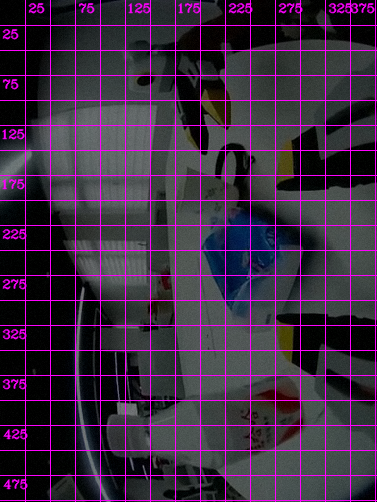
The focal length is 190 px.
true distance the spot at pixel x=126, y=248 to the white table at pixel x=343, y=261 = 365.2 cm.
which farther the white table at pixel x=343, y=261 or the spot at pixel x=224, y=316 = The spot at pixel x=224, y=316.
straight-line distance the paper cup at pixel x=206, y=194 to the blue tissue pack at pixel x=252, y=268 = 13.0 cm.
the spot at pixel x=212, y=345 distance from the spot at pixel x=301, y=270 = 32.3 cm.
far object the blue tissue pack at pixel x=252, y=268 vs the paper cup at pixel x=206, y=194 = The paper cup.
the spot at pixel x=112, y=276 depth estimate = 416.6 cm.
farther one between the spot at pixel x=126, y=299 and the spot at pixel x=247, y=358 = The spot at pixel x=126, y=299.
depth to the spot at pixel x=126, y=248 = 351.2 cm.
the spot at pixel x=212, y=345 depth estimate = 40.7 cm.
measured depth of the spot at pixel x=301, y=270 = 16.6 cm.
